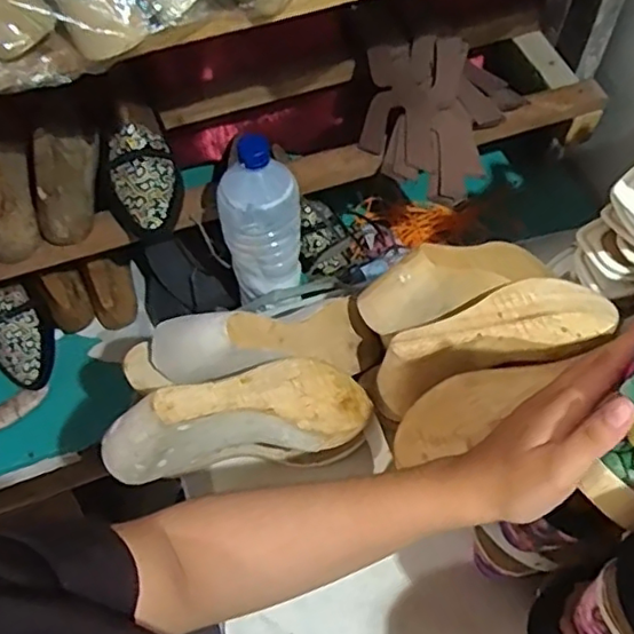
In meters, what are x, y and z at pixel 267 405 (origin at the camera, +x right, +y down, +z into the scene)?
(-0.041, 0.072, 0.546)

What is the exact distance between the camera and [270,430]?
1.810 ft

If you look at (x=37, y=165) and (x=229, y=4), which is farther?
(x=37, y=165)

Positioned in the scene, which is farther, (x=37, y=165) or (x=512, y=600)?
(x=37, y=165)

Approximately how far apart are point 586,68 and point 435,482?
723 millimetres

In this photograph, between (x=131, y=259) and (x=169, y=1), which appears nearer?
(x=169, y=1)

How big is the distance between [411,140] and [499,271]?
232 millimetres

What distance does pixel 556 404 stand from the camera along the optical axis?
38.1 centimetres

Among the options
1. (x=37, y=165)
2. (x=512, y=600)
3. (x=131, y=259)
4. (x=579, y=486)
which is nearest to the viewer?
(x=579, y=486)

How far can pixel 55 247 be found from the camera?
0.720m

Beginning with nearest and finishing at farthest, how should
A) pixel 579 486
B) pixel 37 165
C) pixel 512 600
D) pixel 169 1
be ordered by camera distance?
pixel 579 486 → pixel 169 1 → pixel 512 600 → pixel 37 165

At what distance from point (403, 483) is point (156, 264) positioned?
57.6 cm

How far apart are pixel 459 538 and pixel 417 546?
0.039m

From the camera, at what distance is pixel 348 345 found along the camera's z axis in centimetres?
65.0

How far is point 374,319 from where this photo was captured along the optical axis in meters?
0.628

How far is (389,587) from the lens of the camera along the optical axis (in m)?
0.592

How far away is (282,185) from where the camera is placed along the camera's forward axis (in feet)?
2.222

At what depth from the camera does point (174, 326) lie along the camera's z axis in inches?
23.74

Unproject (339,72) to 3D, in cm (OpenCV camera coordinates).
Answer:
(2.9, -32.2, 88.3)

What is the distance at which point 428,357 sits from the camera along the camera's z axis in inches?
23.08

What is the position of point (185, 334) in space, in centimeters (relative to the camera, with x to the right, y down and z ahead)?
(-11.3, 1.5, 57.8)

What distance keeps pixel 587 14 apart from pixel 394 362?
55.6 cm

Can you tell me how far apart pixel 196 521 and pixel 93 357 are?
513mm
